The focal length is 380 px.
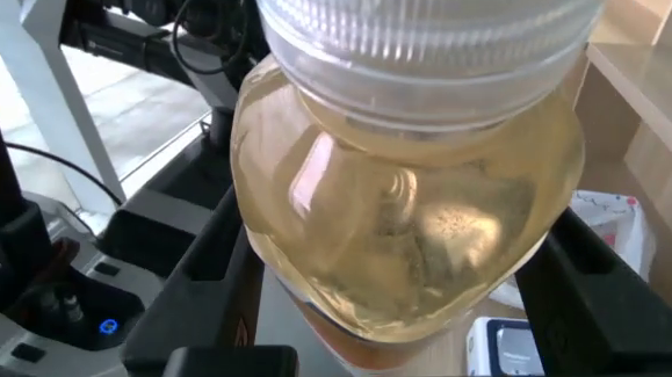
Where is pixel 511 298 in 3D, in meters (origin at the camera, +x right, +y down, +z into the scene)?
(0.227, 0.143, 0.484)

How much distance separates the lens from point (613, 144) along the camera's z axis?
0.819 m

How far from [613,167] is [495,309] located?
0.567 m

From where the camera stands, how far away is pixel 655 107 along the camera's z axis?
1.664 ft

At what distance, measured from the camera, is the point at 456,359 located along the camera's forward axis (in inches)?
19.66

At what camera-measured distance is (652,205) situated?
731 mm

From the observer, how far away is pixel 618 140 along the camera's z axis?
2.669 feet

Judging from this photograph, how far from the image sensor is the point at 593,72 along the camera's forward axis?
0.763m

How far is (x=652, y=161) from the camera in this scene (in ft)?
2.494

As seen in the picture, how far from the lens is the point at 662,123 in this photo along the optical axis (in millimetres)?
482

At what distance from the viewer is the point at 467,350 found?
1.615 ft

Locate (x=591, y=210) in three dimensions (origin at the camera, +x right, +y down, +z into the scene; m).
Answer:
(0.401, 0.035, 0.580)

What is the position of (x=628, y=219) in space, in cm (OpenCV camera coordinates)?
(43.4, 4.7, 54.6)
